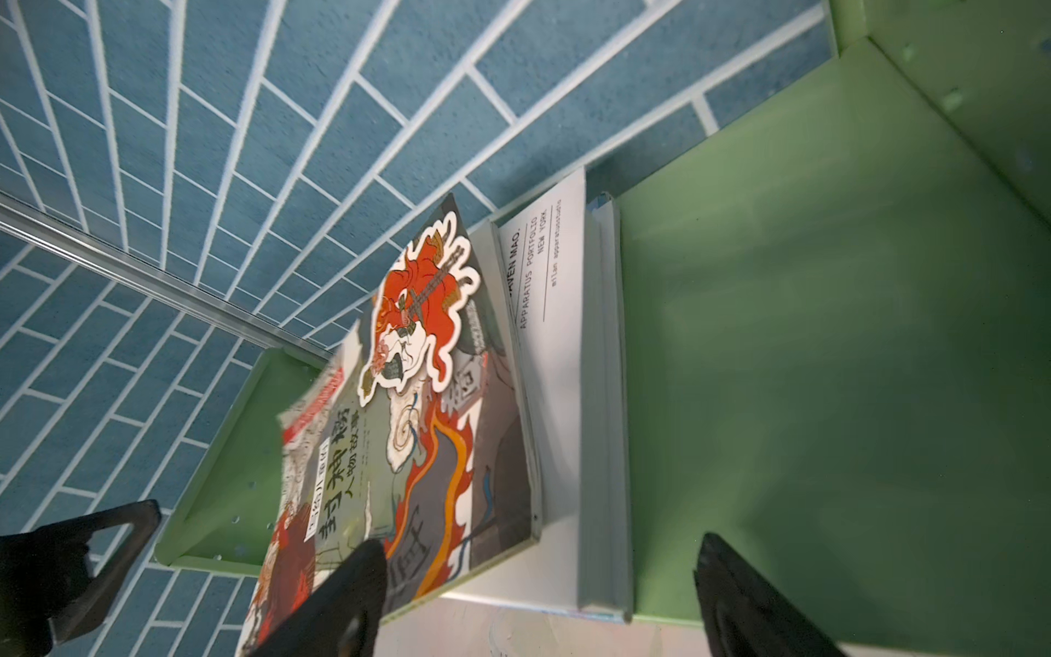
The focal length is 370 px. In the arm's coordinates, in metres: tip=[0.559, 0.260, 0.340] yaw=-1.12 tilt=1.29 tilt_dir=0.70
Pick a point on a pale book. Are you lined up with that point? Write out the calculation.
Pale book: pixel (607, 409)
Where the gripper would land if lowered vertically: (563, 561)
Gap right in the picture ~ 0.011 m
Gap up in the picture ~ 0.049 m
Picture right, in the arm's axes = (cos(yaw), sin(yaw)) = (cos(-1.12), sin(-1.12)) = (0.436, -0.900)
Picture up, in the arm's axes = (-sin(yaw), cos(yaw)) = (0.900, 0.436)
Move = gap right * picture right + gap up * picture up = 0.011 * (0.436, -0.900) + 0.049 * (0.900, 0.436) = (0.049, 0.011) m
Goal = tip + move = (0.559, 0.260) + (0.049, 0.011) = (0.608, 0.271) m
Length of the move = sqrt(0.049**2 + 0.011**2) = 0.050 m
Lined up (within 0.02 m)? 0.050 >= 0.02, so no
